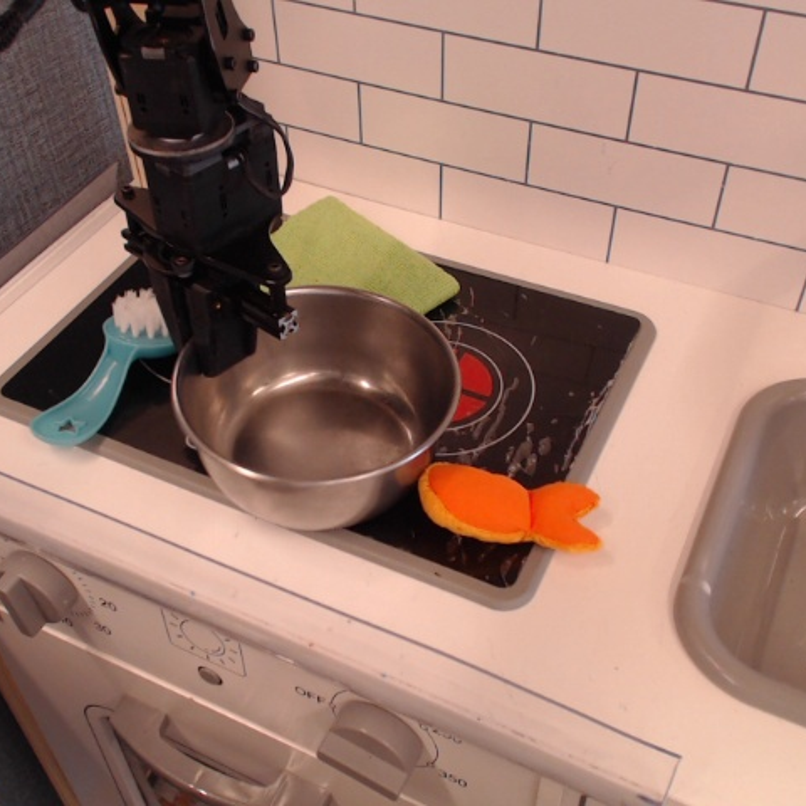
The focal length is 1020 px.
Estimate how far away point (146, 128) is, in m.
0.377
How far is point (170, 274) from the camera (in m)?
0.427
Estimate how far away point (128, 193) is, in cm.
43.7
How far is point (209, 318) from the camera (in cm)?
41.7
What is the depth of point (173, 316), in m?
0.439
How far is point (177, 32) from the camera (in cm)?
36.6
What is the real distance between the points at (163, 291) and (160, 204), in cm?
4.3
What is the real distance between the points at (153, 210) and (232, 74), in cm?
6.8
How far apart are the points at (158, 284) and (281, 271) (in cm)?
7.0
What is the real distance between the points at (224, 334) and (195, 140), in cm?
9.1
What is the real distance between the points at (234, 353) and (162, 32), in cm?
13.8
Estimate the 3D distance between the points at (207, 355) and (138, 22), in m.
0.135
